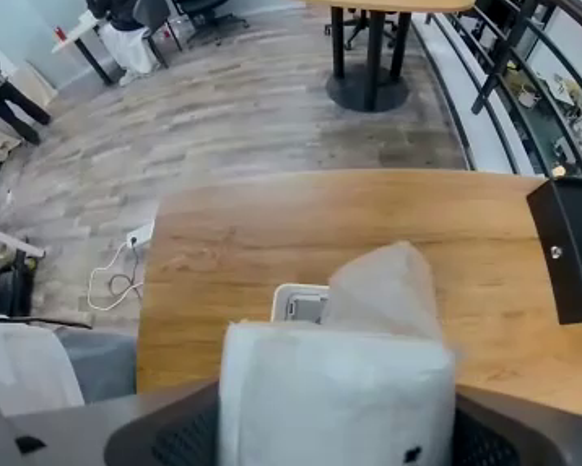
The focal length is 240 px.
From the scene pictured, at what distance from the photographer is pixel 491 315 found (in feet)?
0.948

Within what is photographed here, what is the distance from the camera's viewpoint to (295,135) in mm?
1541

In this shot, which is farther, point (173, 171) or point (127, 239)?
point (173, 171)

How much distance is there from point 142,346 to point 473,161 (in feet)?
5.307

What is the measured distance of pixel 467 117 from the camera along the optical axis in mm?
1275

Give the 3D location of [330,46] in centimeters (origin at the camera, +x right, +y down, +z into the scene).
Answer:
(29.3, -166.8, 193.4)

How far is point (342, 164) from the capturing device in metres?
1.386

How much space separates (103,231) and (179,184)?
0.674 meters

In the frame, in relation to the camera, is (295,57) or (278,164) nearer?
(278,164)

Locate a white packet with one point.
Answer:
[335,457]

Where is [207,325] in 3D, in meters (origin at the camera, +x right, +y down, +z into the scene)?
(-0.138, 0.145, 0.377)

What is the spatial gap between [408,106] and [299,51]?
1.135 meters

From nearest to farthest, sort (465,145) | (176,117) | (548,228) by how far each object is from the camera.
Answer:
(548,228)
(465,145)
(176,117)

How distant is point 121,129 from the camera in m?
2.041

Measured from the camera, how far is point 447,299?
1.035 ft

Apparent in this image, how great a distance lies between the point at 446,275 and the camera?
33.0 cm

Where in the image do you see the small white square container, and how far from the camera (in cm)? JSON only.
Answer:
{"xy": [298, 297], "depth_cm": 34.8}

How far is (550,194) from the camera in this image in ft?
0.926

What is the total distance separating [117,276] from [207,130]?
3.735 ft
